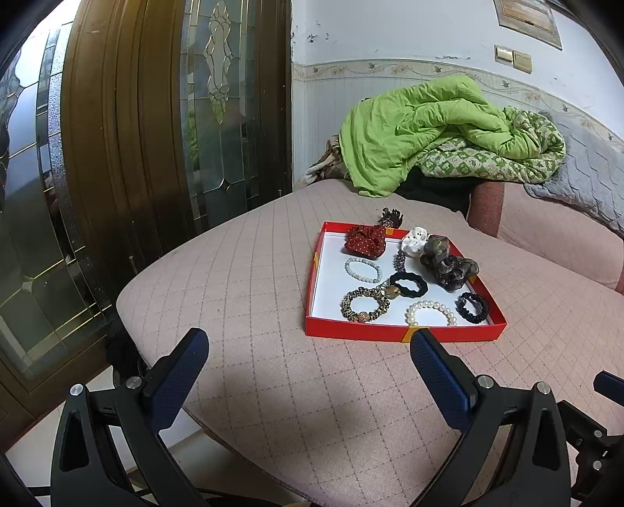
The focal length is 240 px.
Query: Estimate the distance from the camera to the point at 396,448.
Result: ~15.1 centimetres
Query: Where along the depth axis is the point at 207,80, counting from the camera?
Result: ~63.5 centimetres
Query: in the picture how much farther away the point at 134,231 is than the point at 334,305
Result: ~31.7 centimetres
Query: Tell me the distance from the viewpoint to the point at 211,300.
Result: ~30.9 centimetres
